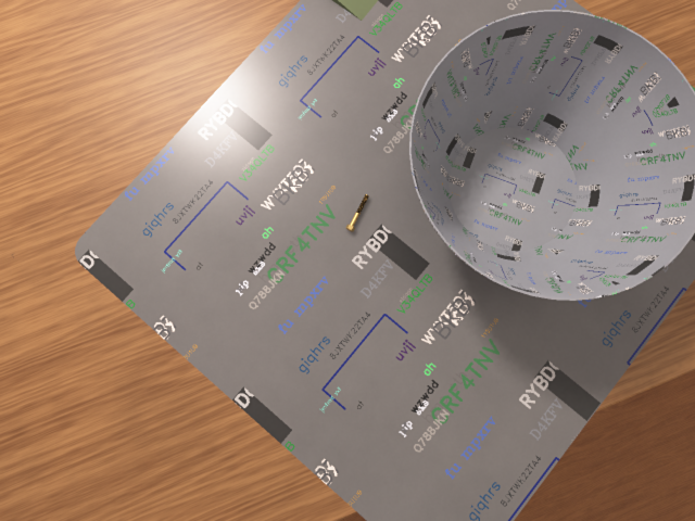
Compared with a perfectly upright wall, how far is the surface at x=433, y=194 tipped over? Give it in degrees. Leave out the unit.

30

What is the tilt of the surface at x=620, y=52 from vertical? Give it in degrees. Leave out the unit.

19

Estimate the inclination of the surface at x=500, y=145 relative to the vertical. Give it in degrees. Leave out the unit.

90

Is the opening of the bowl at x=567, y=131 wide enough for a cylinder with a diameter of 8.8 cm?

yep

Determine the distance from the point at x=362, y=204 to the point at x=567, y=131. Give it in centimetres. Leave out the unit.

17.8

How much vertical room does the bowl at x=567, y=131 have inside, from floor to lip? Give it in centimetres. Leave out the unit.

8.8

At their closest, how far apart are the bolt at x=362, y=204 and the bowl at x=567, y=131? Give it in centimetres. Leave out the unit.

5.6

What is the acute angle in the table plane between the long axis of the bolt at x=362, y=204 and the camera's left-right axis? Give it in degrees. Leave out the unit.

63

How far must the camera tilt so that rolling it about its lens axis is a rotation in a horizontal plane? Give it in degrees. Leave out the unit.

7

